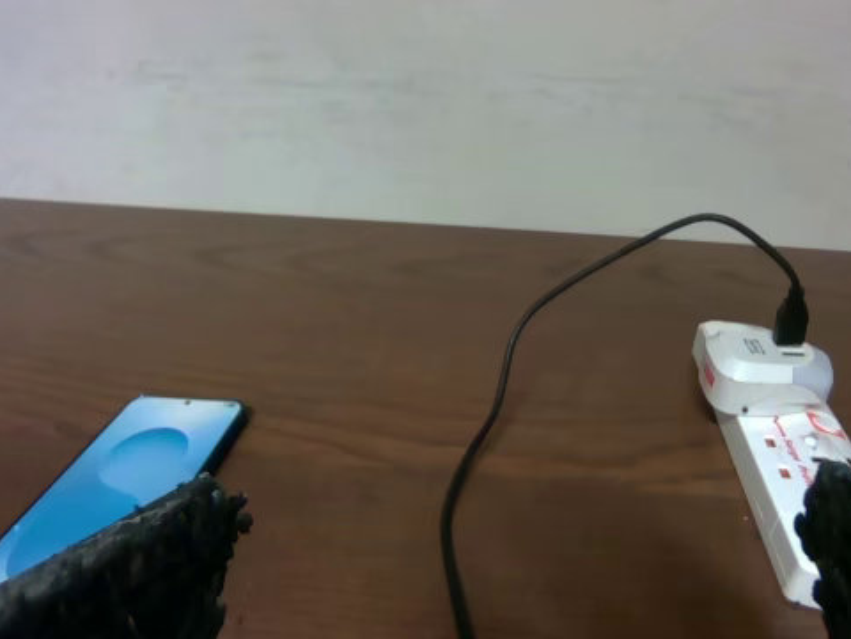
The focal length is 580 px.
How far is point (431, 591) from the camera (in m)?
0.259
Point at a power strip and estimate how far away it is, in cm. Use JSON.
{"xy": [768, 380], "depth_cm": 31.6}
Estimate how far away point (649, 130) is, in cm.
56.3
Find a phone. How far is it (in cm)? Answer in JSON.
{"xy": [162, 444], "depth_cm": 32.2}
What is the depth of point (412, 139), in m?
0.580
